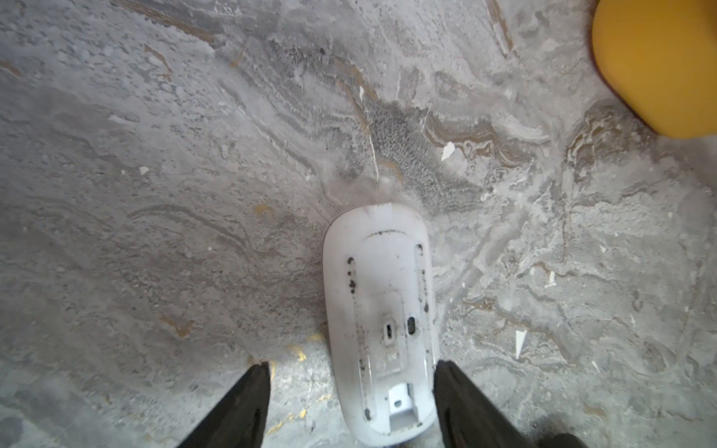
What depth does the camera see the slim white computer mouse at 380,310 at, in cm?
Approx. 11.3cm.
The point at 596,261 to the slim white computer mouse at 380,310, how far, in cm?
Approx. 19.4cm.
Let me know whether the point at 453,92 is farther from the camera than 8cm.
Yes.
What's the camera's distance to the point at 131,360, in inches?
Approx. 4.2in.
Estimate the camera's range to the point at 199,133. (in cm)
Approx. 11.4cm.
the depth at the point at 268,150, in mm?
Approx. 122mm.
